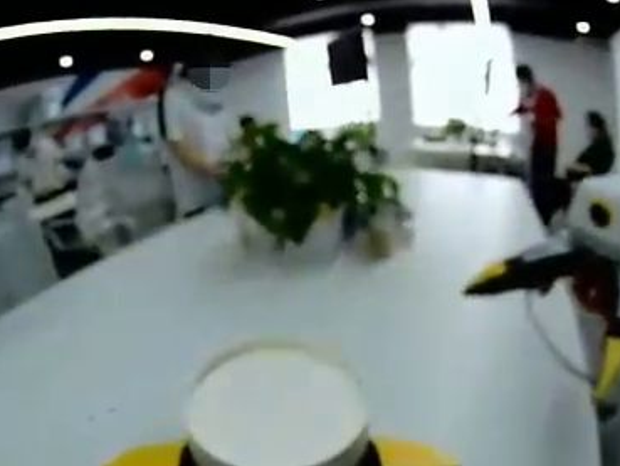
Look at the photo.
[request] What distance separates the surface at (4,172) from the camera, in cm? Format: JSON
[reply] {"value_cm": 321.2}
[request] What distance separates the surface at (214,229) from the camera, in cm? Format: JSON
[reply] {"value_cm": 110.8}
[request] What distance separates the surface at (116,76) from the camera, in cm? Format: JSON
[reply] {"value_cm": 453.8}
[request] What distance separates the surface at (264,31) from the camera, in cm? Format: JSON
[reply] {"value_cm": 480.1}
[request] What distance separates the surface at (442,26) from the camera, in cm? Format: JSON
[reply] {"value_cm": 427.2}
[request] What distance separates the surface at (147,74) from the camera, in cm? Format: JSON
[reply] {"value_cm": 496.4}
